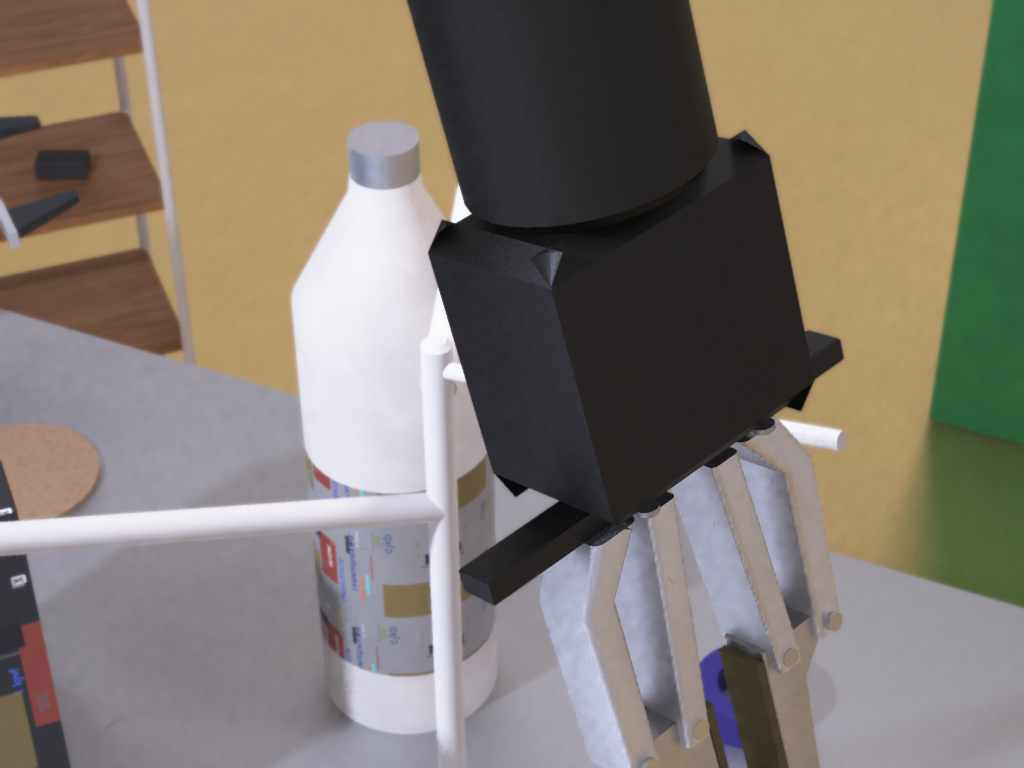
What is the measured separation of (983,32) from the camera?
11.914 ft

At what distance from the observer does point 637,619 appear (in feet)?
1.37

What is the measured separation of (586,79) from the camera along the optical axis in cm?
34.2

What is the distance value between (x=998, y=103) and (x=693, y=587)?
1497mm

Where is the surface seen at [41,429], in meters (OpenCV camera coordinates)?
(-0.278, 0.027, 1.154)

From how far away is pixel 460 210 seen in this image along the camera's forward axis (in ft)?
2.25

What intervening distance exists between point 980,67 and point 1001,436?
1094 millimetres

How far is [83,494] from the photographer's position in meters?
1.11

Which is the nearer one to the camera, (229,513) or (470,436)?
(229,513)

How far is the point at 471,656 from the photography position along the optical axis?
3.119 ft

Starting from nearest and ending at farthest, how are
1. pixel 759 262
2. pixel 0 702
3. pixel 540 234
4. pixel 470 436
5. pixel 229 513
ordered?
1. pixel 540 234
2. pixel 759 262
3. pixel 229 513
4. pixel 0 702
5. pixel 470 436

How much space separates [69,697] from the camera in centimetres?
98.5

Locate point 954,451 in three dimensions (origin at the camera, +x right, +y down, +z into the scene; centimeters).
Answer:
(59.9, 9.1, 263.9)

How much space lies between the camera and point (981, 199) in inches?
97.11

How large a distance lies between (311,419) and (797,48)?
112.39 inches

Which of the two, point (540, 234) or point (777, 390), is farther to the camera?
point (777, 390)

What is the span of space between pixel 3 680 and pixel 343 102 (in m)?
2.69

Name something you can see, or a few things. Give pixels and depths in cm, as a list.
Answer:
- bottle (381, 444): 85.4 cm
